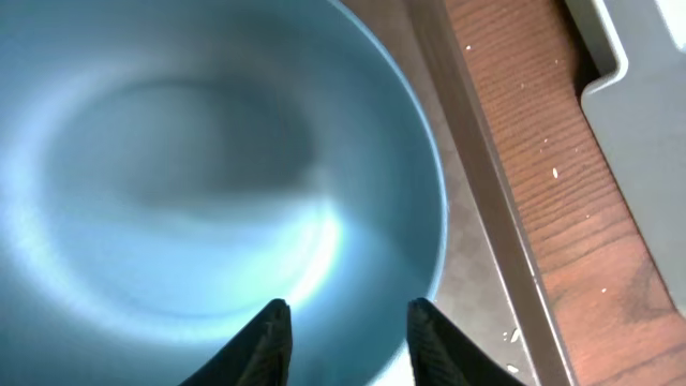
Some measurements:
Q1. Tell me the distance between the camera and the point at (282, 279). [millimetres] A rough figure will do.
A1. approx. 175 millimetres

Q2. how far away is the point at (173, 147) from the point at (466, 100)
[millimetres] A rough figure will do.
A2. approx. 157 millimetres

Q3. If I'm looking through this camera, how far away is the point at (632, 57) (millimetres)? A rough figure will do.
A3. approx. 167 millimetres

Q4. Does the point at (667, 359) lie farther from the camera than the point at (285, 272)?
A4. yes

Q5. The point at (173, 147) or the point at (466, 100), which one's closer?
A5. the point at (173, 147)

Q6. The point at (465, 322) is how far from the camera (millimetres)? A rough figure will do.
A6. approx. 198 millimetres

